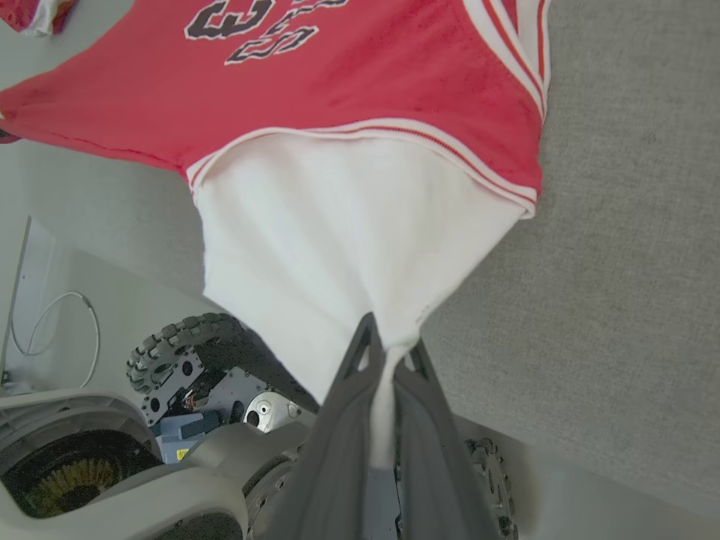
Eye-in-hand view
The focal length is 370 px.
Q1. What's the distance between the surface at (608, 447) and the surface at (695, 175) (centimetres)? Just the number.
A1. 14.4

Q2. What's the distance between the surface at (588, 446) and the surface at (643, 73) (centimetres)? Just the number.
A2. 19.8

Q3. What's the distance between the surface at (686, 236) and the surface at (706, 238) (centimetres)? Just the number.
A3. 0.8

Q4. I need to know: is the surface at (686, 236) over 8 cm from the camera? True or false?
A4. true

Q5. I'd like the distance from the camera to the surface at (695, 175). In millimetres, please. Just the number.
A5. 165

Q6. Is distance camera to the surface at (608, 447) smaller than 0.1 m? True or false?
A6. false

